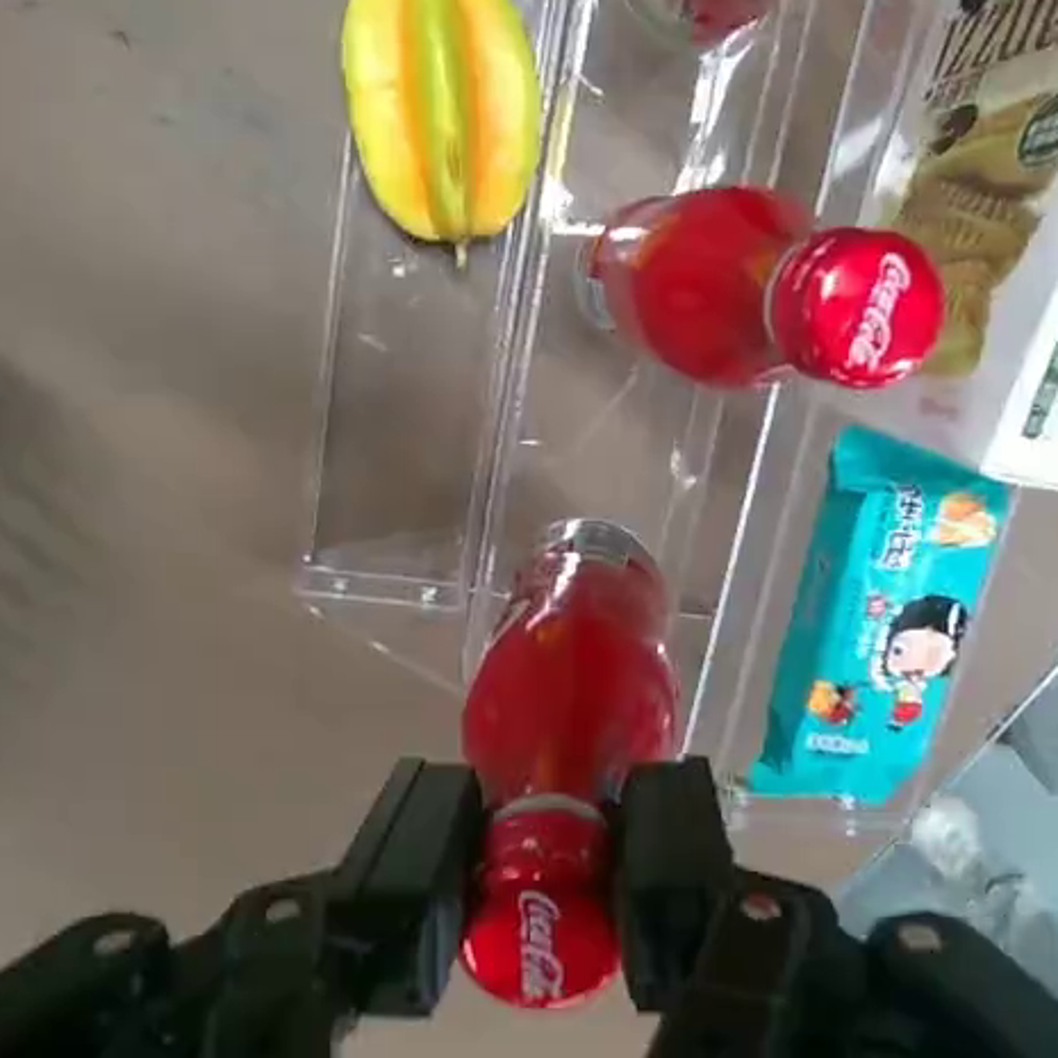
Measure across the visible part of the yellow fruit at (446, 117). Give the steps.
Real span ≈ 6.8 cm
Edges: (351, 117), (538, 117)
Span in pixels = 538 - 351 = 187 px
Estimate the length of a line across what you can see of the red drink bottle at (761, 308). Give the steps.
Real span ≈ 4.4 cm
Edges: (760, 381), (763, 190)
Span in pixels = √((763 - 760)² + (381 - 190)²) = 191 px
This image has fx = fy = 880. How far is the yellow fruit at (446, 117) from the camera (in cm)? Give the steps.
Depth = focal length · real span / span in pixels = 880 · 6.8 / 187 = 32.0 cm
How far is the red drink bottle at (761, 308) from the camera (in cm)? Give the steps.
Depth = focal length · real span / span in pixels = 880 · 4.4 / 191 = 20.3 cm
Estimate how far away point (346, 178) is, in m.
0.37
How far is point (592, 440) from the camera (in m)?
0.42
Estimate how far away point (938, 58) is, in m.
0.23
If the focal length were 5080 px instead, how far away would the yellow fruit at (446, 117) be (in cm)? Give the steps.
Depth = focal length · real span / span in pixels = 5080 · 6.8 / 187 = 184.7 cm
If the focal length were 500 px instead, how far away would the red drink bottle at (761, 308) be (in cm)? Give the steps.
Depth = focal length · real span / span in pixels = 500 · 4.4 / 191 = 11.5 cm
